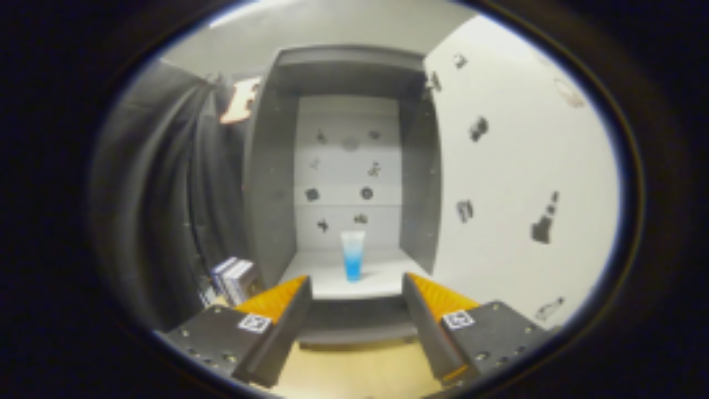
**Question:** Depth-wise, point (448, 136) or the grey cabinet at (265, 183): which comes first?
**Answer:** Point (448, 136) is in front.

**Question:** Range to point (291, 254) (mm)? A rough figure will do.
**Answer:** Its depth is about 484 mm.

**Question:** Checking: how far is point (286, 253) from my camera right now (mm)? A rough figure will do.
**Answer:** Around 443 mm.

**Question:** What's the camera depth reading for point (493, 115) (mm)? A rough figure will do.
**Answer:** Around 160 mm.

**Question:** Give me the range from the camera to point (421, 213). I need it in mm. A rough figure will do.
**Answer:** It's roughly 436 mm from the lens.

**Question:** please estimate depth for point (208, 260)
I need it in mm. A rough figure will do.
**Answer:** Roughly 630 mm from the viewpoint.

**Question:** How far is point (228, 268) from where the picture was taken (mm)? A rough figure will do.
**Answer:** Maybe 481 mm.

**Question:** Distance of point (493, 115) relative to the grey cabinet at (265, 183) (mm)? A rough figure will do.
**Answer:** Looks like 411 mm.

